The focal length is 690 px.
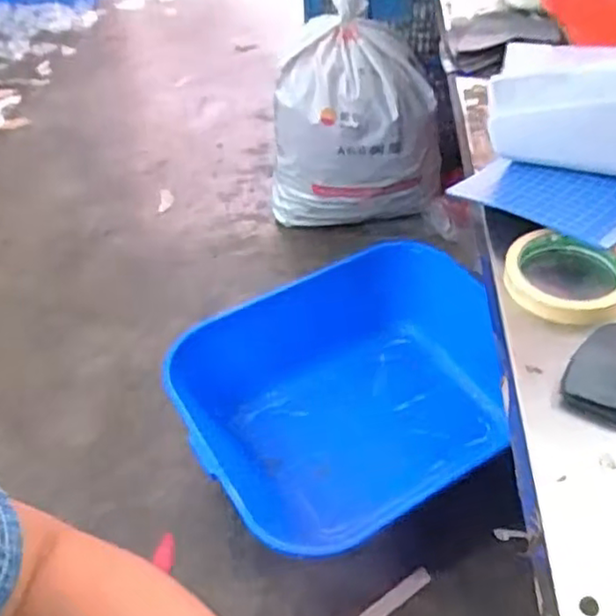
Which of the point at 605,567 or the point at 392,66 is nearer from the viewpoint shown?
the point at 605,567

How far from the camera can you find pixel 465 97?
2.446 ft

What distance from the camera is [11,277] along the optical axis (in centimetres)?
169.5

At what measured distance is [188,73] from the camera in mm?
2589

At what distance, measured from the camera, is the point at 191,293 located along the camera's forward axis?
1642 mm

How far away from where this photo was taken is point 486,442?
1.238 m

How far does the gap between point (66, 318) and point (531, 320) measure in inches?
50.18

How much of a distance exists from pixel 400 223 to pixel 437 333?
1.329 ft

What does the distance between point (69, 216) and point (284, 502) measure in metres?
0.986

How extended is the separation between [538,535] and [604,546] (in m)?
0.038

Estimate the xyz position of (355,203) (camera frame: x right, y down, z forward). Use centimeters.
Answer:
(11.8, -25.4, 167.9)

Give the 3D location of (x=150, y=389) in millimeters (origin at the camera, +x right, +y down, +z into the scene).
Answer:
(-322, 169, 1443)

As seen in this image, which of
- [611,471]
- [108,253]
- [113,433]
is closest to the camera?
[611,471]

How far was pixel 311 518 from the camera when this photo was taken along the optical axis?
1180 millimetres

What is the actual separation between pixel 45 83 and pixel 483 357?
190.8 centimetres

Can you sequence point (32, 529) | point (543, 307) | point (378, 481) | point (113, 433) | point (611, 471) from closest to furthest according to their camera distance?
point (32, 529) → point (611, 471) → point (543, 307) → point (378, 481) → point (113, 433)

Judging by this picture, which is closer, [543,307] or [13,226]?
[543,307]

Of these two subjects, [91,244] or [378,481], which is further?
[91,244]

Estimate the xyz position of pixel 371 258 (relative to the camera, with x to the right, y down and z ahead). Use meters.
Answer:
(0.132, -0.100, 1.398)

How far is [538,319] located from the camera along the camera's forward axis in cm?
48.3

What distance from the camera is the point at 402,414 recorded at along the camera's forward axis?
1.293 m

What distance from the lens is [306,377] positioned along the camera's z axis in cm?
135.2

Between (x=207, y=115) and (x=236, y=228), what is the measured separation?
0.853 metres
